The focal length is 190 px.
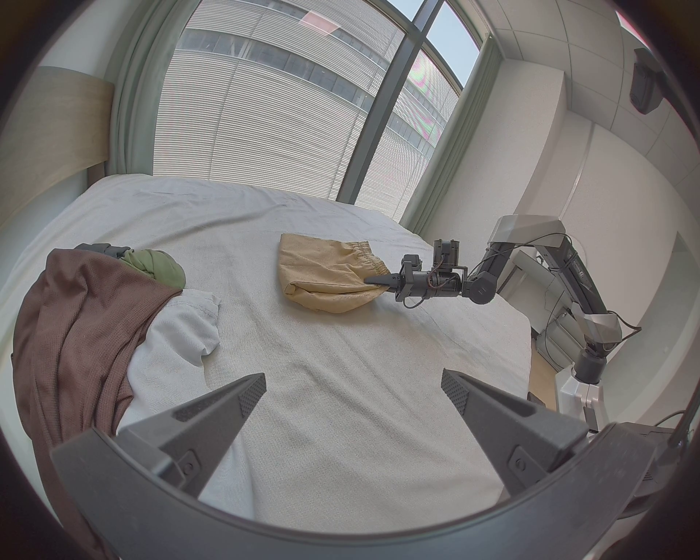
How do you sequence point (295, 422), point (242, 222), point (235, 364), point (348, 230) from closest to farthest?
point (295, 422) < point (235, 364) < point (242, 222) < point (348, 230)

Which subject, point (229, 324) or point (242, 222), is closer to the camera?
point (229, 324)

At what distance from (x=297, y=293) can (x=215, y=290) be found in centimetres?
14.3

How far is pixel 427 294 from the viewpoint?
1.249 ft

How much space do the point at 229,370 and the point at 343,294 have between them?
22.4 centimetres

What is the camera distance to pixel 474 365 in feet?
1.192

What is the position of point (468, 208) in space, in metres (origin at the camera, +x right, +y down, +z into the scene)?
(1.242, -0.756, 1.712)

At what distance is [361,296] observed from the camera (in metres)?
0.353

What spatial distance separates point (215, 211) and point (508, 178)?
231.0 cm

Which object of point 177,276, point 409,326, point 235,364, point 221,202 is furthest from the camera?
point 221,202

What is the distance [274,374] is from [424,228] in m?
2.136

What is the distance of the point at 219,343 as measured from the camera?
21.2cm

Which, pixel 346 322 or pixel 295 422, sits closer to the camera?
pixel 295 422

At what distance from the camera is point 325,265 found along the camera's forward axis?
0.413 meters

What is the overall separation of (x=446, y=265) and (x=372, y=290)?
0.542 feet

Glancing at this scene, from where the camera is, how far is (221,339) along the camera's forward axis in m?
0.218

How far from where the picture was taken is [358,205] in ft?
5.066

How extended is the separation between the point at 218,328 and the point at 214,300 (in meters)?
0.047

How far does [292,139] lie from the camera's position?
1009mm

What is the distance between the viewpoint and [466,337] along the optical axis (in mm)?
444

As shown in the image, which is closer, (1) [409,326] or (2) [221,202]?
(1) [409,326]

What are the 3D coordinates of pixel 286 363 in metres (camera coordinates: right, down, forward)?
(-0.085, 0.111, 0.233)

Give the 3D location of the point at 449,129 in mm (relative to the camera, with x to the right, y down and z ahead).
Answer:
(947, -1444, 1366)
